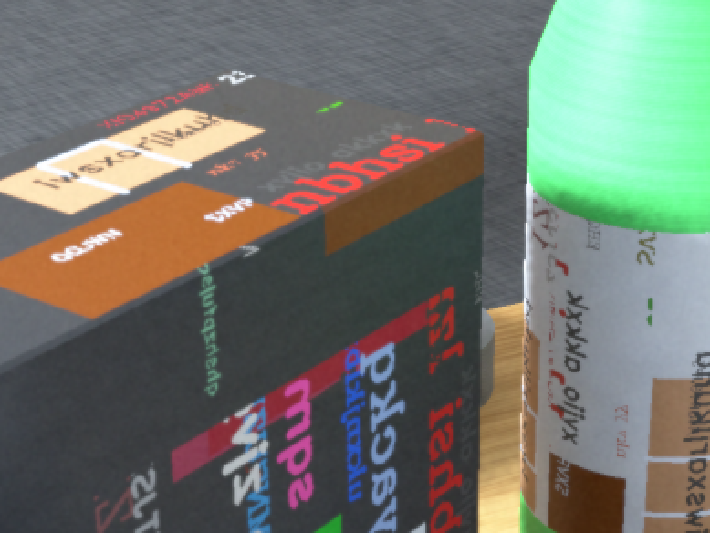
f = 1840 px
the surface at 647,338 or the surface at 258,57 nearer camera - The surface at 647,338
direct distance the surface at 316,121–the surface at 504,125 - 17.4in
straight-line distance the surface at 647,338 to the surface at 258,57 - 19.7in
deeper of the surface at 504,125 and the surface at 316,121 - The surface at 504,125
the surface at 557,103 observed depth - 14.1in
